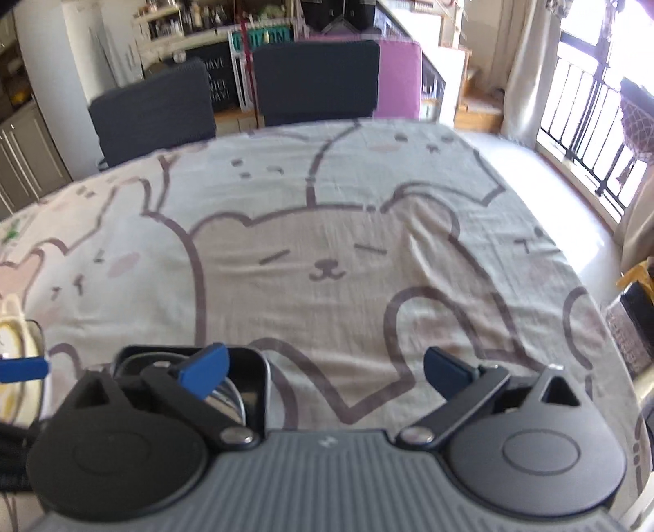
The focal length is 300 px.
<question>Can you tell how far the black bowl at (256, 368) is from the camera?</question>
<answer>20 centimeters</answer>
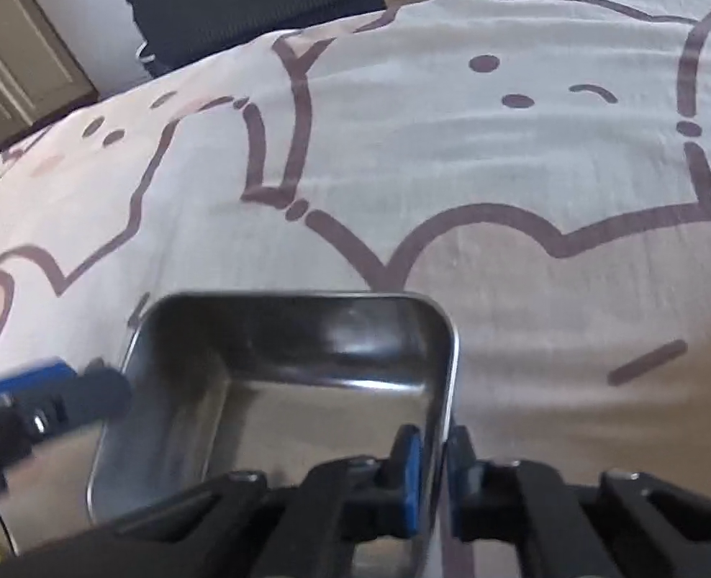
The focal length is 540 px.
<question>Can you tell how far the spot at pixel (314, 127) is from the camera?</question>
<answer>32 centimeters</answer>
